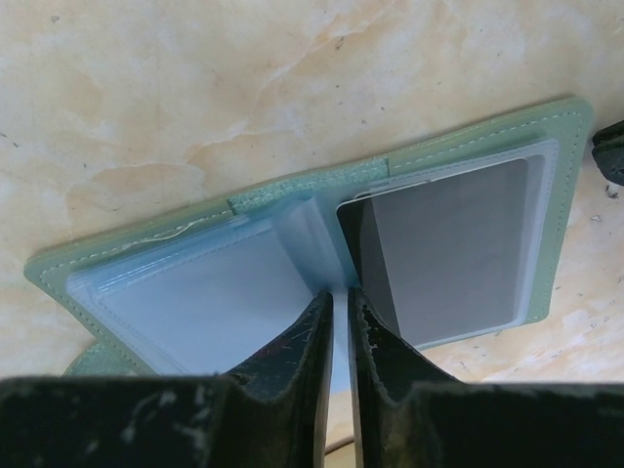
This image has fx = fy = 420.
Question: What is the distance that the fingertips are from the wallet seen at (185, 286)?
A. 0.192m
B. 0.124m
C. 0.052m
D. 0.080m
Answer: C

